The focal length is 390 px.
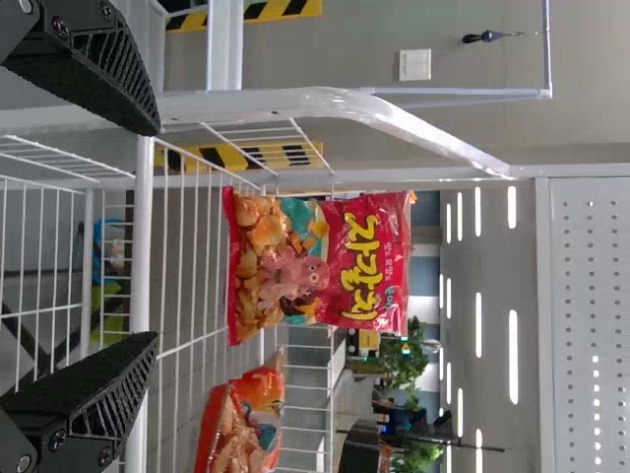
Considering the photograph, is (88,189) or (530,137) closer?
(88,189)

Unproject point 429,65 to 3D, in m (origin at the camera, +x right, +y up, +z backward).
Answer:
(0.446, 0.647, -1.487)

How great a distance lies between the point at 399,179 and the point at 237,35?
1304mm

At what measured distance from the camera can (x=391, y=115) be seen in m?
0.275

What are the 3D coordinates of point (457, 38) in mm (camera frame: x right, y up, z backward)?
(550, 746, -1475)

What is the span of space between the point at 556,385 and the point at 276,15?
1.684 m

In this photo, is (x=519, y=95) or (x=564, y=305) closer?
(x=564, y=305)

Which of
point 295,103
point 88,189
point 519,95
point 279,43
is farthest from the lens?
point 279,43

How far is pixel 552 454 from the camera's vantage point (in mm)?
436

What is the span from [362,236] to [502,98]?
1079 millimetres

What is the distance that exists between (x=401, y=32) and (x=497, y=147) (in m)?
0.594

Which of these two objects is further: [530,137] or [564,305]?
[530,137]

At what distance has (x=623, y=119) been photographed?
1.334m

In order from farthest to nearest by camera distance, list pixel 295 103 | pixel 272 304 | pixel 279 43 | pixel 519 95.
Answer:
pixel 279 43 > pixel 519 95 > pixel 272 304 > pixel 295 103

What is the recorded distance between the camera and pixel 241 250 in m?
0.419

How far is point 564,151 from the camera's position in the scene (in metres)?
1.424

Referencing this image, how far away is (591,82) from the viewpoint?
4.479 feet

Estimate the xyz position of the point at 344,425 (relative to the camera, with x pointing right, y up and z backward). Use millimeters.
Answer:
(488, -3159, -6318)

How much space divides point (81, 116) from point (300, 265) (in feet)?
0.786

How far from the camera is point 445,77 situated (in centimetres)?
147.7

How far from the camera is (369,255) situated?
1.438ft

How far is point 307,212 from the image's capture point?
1.434ft

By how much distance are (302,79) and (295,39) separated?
0.585 feet
